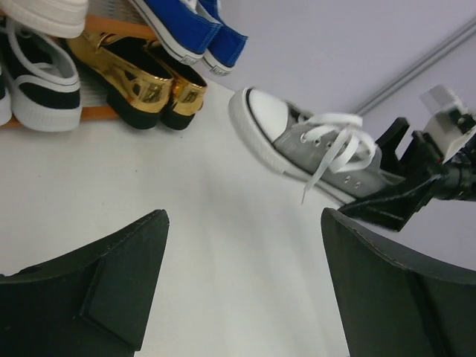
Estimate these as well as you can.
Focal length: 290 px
From the camera's view, does putting your hand on the right side of the ribbed sole located at (55, 18) and pushing move the ribbed sole located at (55, 18) toward the blue sneaker located at (186, 33)?
no

If a sheet were pulled sideways across the picture so it covered the ribbed sole located at (55, 18) before the blue sneaker located at (186, 33), which side would it come from, left or right?
left

